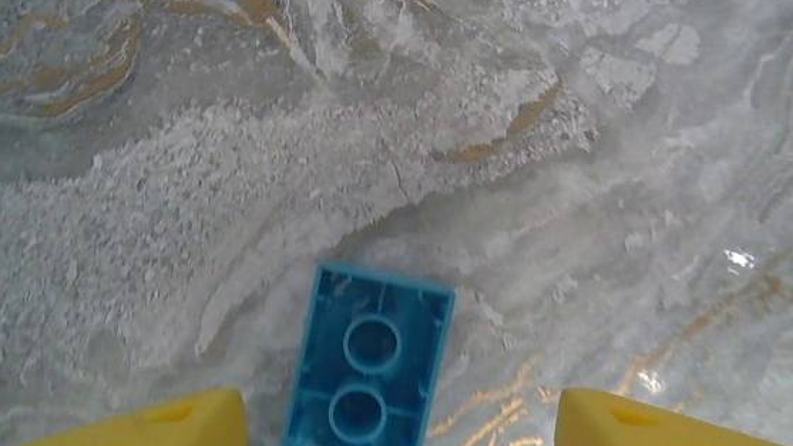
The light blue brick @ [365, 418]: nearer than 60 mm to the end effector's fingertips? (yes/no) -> yes
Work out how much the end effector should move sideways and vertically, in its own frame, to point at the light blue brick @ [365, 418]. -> 8 mm left; 27 mm down
